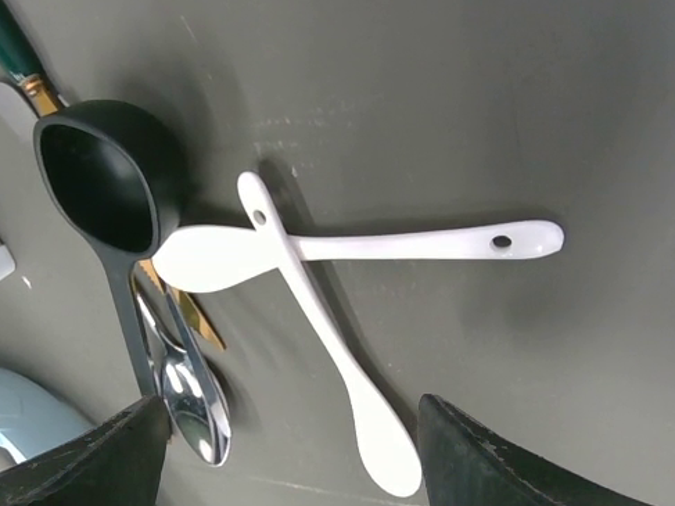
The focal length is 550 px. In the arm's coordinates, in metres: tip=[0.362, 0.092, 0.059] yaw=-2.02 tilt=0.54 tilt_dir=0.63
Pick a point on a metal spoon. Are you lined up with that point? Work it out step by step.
Metal spoon: pixel (191, 395)
Where the gripper would land: (355, 322)
Offset right in the image ≈ -0.064 m
Offset up in the image ≈ -0.052 m
Image right, in the arm's axes = (cos(yaw), sin(yaw)) = (cos(-2.02), sin(-2.02)) = (-0.434, -0.901)
Image up, in the arm's axes = (-sin(yaw), cos(yaw)) = (0.901, -0.434)
Move = offset right * image right + offset up * image up = -0.064 * (-0.434, -0.901) + (-0.052) * (0.901, -0.434) = (-0.019, 0.080) m
New position = tip + move = (0.362, 0.092) + (-0.019, 0.080) = (0.343, 0.172) m
Distance to move = sqrt((-0.019)^2 + 0.080^2) = 0.082 m
Lined up (within 0.02 m)? 0.082 >= 0.02, so no
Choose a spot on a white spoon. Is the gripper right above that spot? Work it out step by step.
White spoon: pixel (390, 455)
Where the gripper would land: (355, 322)
Offset right in the image ≈ 0.020 m
Offset up in the image ≈ -0.049 m
Image right, in the arm's axes = (cos(yaw), sin(yaw)) = (cos(-2.02), sin(-2.02)) = (-0.434, -0.901)
Image up, in the arm's axes = (-sin(yaw), cos(yaw)) = (0.901, -0.434)
Move = offset right * image right + offset up * image up = 0.020 * (-0.434, -0.901) + (-0.049) * (0.901, -0.434) = (-0.053, 0.003) m
New position = tip + move = (0.362, 0.092) + (-0.053, 0.003) = (0.309, 0.095) m
Distance to move = sqrt((-0.053)^2 + 0.003^2) = 0.053 m
Lined up (within 0.02 m)? 0.053 >= 0.02, so no
